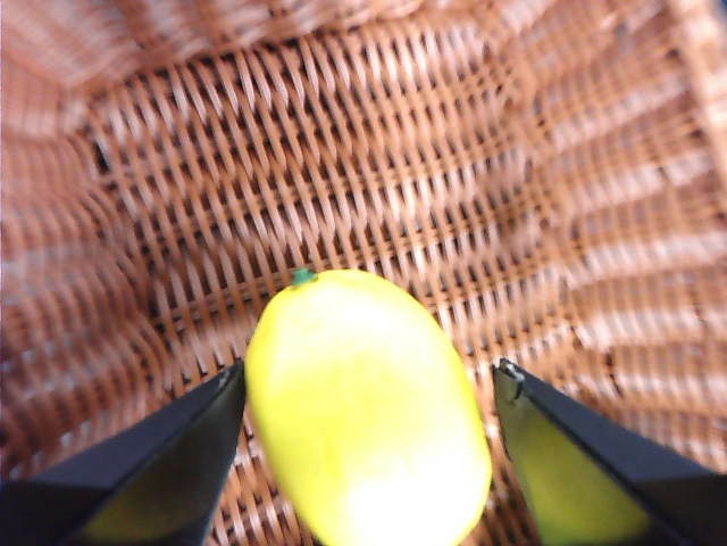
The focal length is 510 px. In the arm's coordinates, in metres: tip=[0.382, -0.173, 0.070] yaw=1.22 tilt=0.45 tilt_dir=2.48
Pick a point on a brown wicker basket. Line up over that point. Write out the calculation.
Brown wicker basket: pixel (398, 148)
Where the gripper would land: (354, 373)
Error right in the image ≈ 0.015 m
Error up in the image ≈ 0.076 m
Image right, in the arm's axes = (cos(yaw), sin(yaw)) = (cos(1.22), sin(1.22)) = (0.344, 0.939)
Image up, in the arm's axes = (-sin(yaw), cos(yaw)) = (-0.939, 0.344)
Move = error right · image right + error up · image up = 0.015 · (0.344, 0.939) + 0.076 · (-0.939, 0.344) = (-0.066, 0.040) m
New position = tip + move = (0.382, -0.173) + (-0.066, 0.040) = (0.316, -0.133) m
Distance to move = √((-0.066)² + 0.040²) = 0.077 m
Lined up before moving (within 0.02 m)? 0.077 ≥ 0.02, so no
